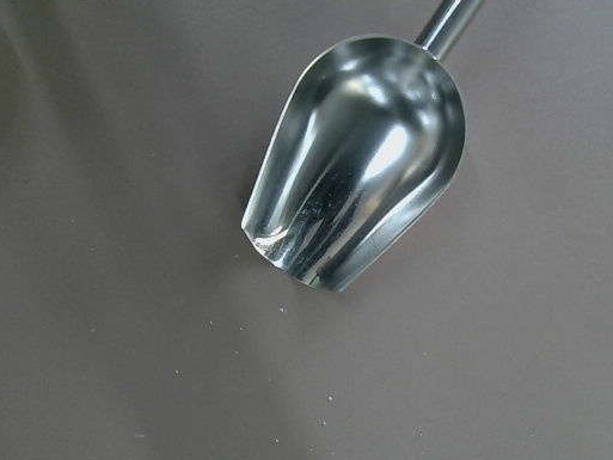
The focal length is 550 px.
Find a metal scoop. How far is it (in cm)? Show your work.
Pixel: (366, 147)
Endpoints: (297, 82), (461, 149)
Size in the image = sqrt((461 - 297)^2 + (149 - 82)^2) = 177 px
True size: about 9.3 cm
Distance from the camera = focal length * true size / size in the image = 550 * 9.3 / 177 = 28.9 cm
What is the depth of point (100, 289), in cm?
33.5
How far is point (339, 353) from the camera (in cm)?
34.1
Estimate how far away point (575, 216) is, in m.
0.337
